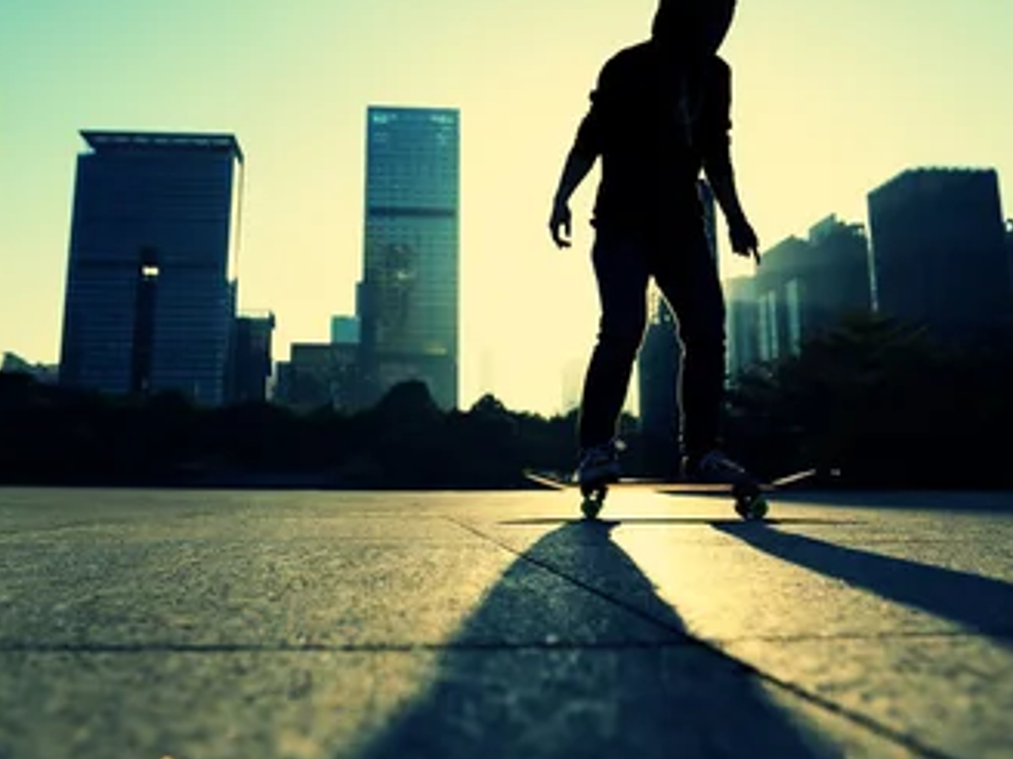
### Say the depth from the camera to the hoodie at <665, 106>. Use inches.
129.6in

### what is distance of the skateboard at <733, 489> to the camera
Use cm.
314.5cm

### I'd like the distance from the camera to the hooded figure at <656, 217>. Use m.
3.270m

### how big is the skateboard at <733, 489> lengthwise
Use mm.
816mm

